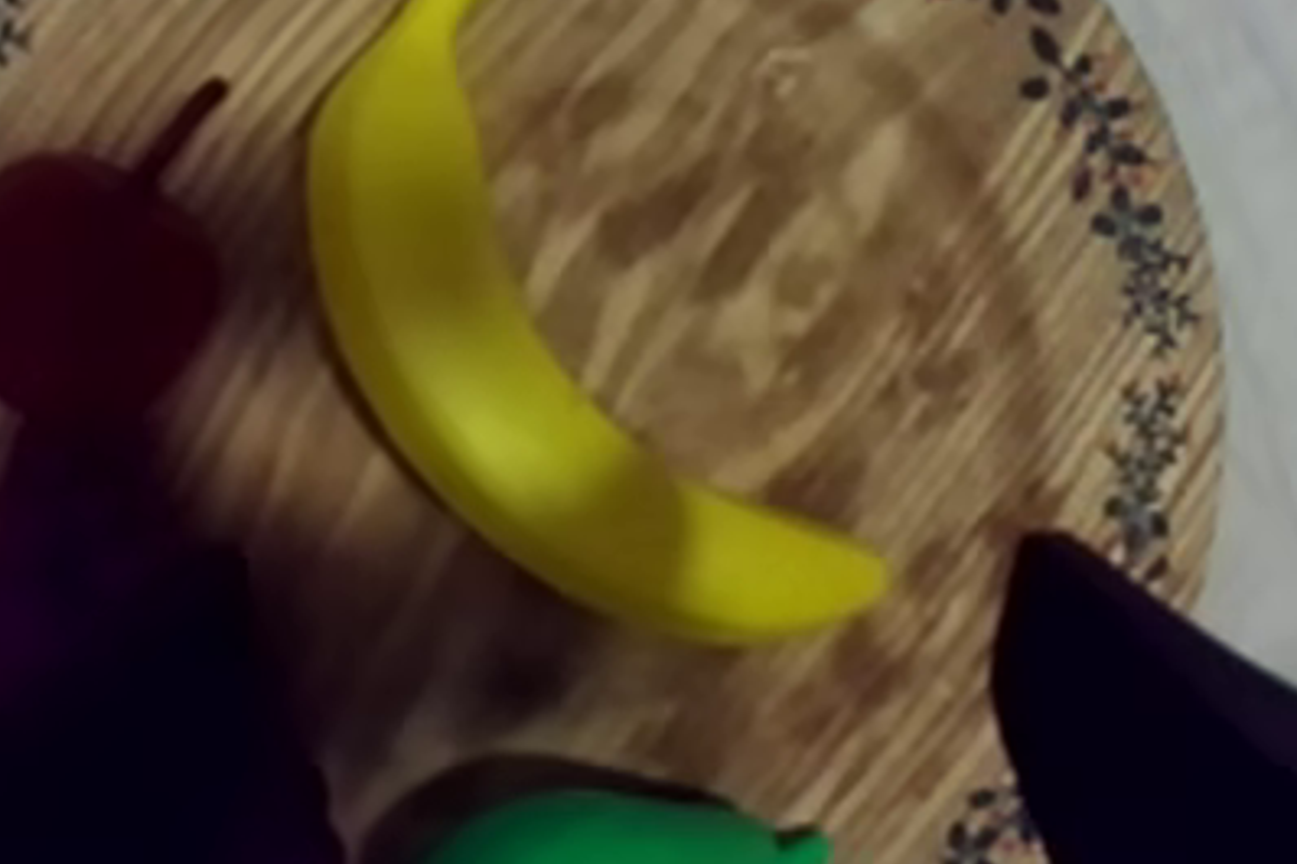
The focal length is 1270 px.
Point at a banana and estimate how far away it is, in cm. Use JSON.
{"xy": [493, 409], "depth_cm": 22.1}
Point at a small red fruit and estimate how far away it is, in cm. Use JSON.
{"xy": [73, 278], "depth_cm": 20.0}
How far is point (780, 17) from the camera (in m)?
0.26
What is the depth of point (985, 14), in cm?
26.4
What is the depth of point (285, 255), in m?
0.24
